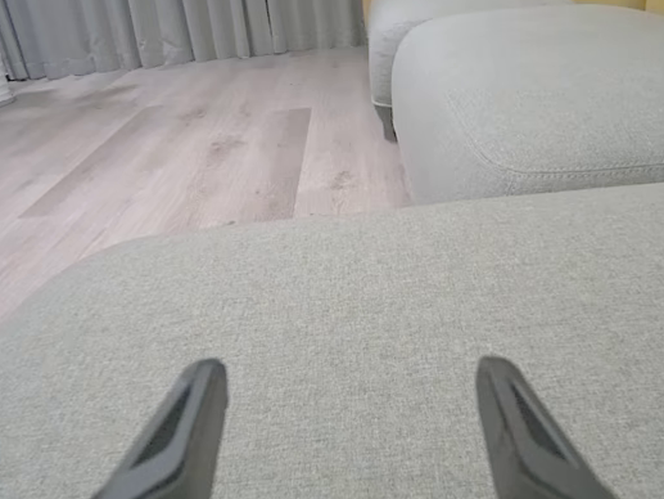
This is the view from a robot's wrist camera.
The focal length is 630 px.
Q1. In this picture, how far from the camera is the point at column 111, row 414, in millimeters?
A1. 276 mm.

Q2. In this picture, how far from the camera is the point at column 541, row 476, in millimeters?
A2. 75 mm.

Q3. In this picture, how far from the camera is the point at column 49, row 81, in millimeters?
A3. 3561 mm.

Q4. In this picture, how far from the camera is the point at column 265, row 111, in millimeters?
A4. 2413 mm.

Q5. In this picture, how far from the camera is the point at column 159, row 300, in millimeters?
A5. 375 mm.

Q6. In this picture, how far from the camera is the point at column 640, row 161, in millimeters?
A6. 605 mm.

